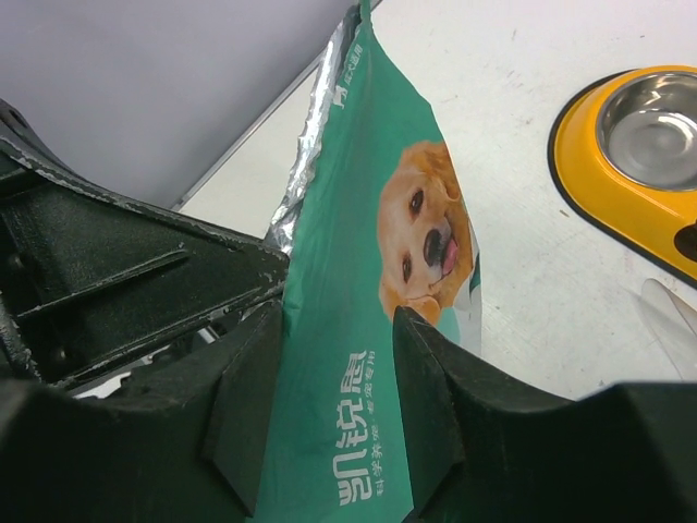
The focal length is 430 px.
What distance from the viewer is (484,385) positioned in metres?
0.079

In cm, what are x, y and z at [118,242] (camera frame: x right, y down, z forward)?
(-7.0, -0.5, 13.0)

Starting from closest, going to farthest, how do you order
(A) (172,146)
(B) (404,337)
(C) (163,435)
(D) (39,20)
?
(C) (163,435) < (B) (404,337) < (D) (39,20) < (A) (172,146)

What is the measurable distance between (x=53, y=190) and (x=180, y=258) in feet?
0.139

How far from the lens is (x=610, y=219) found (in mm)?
459

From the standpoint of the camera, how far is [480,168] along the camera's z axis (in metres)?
0.521

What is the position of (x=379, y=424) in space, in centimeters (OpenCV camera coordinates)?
(1.3, 6.5, 16.9)

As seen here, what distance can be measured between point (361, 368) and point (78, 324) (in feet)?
0.320

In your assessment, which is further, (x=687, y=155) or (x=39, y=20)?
(x=687, y=155)

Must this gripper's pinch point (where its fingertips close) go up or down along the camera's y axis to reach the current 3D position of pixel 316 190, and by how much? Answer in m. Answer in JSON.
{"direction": "up", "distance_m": 0.042}

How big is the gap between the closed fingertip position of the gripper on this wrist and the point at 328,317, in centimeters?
0.5

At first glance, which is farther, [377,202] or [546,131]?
[546,131]

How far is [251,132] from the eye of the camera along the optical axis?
623mm

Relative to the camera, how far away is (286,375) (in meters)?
0.136

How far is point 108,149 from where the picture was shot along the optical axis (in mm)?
530

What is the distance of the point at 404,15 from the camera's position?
611mm

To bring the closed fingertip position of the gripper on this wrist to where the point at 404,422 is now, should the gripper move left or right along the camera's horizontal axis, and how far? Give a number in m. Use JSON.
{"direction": "right", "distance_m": 0.020}

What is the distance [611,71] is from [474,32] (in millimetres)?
179

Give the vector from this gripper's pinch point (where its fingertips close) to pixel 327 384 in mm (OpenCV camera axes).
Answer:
(-4, 25, 3)

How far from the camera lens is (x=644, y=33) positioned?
0.518 metres

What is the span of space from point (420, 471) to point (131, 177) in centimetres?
59.7

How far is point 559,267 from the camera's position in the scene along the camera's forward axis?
468 mm

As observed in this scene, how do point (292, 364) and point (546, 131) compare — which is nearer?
point (292, 364)

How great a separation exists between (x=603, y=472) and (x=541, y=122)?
0.559 metres

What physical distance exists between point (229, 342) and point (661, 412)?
0.089 metres

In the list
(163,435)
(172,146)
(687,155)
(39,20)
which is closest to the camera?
(163,435)

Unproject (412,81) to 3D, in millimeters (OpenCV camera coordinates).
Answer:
(90, -242, 579)
